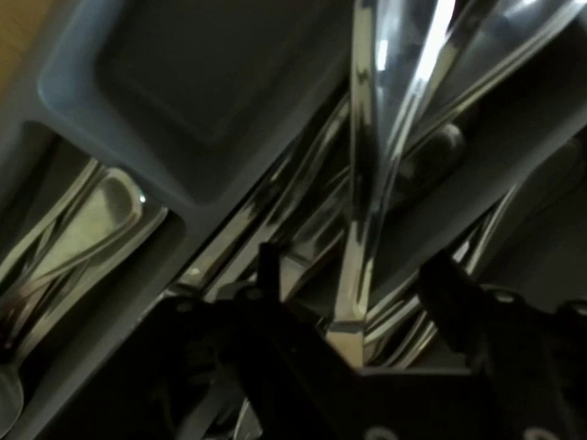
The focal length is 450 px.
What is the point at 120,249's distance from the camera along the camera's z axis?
0.17m

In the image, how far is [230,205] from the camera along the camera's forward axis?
0.469 ft

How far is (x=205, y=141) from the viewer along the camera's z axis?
0.560ft

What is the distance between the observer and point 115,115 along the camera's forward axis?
14.3 centimetres

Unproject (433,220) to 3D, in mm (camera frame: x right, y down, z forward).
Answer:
(49, 0, 160)

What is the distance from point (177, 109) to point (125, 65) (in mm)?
23

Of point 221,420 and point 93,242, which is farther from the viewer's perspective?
point 221,420

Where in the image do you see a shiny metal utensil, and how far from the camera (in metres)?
(361, 244), 0.151 metres

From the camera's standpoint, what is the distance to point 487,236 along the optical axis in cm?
18.8

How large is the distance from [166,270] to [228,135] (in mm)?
56

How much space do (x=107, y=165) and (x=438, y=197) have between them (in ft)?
0.37

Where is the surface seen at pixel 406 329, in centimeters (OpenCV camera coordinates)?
(5.1, 5.0, 20.8)

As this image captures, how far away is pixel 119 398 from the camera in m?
0.08

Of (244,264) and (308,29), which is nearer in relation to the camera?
(308,29)

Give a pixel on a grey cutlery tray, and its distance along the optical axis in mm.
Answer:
(214, 79), 163 mm

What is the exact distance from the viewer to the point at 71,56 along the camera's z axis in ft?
0.42

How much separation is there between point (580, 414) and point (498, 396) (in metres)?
0.05

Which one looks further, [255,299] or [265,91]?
[265,91]

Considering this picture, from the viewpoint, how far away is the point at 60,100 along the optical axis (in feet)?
0.42
